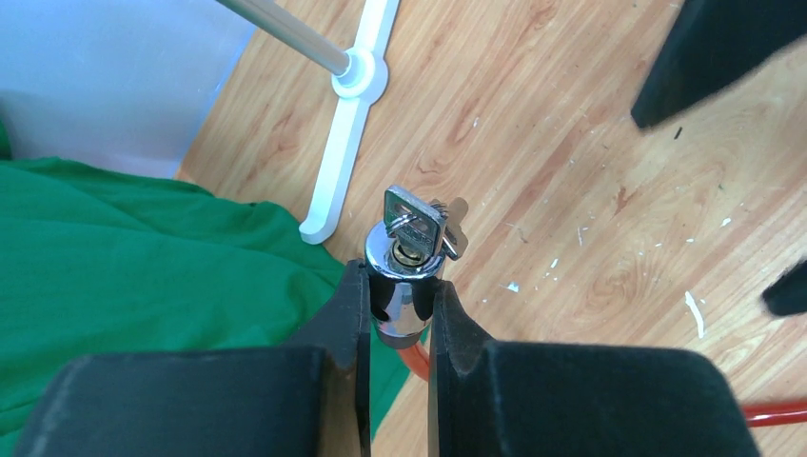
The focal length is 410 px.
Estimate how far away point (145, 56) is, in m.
0.48
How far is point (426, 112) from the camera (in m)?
0.42
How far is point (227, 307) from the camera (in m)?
0.32
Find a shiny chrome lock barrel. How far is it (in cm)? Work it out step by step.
Pixel: (419, 237)
Opposite edges: (364, 247), (440, 278)
Size in pixels = sqrt((440 - 364)^2 + (278 - 247)^2) = 82 px
Real size: about 2.3 cm
Distance = focal length * real size / size in pixels = 410 * 2.3 / 82 = 11.5 cm
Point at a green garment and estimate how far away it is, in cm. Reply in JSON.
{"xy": [149, 266], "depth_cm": 32.4}
